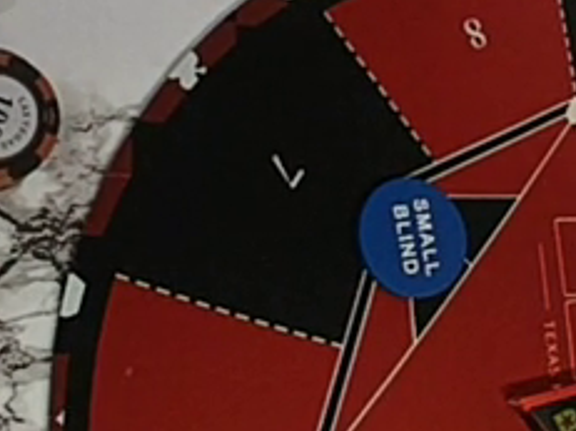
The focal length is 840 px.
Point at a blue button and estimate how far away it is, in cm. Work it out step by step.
Pixel: (415, 232)
Edges: (413, 180), (413, 297)
Apparent size = 297 − 180 = 117 px
Physical size ≈ 4.7 cm
Distance from the camera = focal length × physical size ÷ apparent size = 840 × 4.7 ÷ 117 = 33.7 cm
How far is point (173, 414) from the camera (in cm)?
27.1
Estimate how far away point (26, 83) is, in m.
0.242
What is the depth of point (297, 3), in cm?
34.7
